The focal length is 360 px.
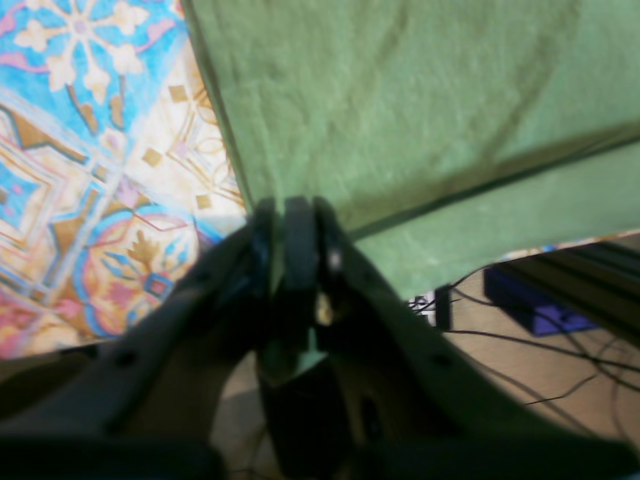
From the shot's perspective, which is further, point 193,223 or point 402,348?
point 193,223

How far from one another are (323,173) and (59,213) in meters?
0.136

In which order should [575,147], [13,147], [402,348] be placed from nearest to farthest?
[402,348] < [13,147] < [575,147]

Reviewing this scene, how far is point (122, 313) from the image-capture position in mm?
189

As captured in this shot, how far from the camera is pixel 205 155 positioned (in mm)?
175

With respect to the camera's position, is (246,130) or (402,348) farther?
(246,130)

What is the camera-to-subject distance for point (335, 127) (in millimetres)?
180

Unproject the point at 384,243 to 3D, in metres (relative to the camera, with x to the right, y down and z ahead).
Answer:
(0.034, 0.002, 0.197)

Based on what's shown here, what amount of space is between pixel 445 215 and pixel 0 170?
0.227 m

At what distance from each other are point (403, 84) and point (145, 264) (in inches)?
6.25

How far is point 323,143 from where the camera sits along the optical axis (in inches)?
7.14

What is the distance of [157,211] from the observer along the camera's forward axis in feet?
0.586

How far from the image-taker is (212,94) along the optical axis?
6.67 inches

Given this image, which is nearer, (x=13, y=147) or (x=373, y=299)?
(x=373, y=299)

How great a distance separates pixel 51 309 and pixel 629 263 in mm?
483

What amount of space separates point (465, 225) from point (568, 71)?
0.088m

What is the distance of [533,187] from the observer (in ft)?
0.652

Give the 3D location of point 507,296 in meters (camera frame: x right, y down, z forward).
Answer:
(0.251, 0.076, 0.506)

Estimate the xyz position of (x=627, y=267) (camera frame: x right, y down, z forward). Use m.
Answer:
(0.294, 0.027, 0.368)

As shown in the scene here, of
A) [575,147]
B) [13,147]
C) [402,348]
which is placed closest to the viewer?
[402,348]

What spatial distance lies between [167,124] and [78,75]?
45mm

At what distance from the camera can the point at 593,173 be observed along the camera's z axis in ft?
0.659

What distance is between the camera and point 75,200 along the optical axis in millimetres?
173
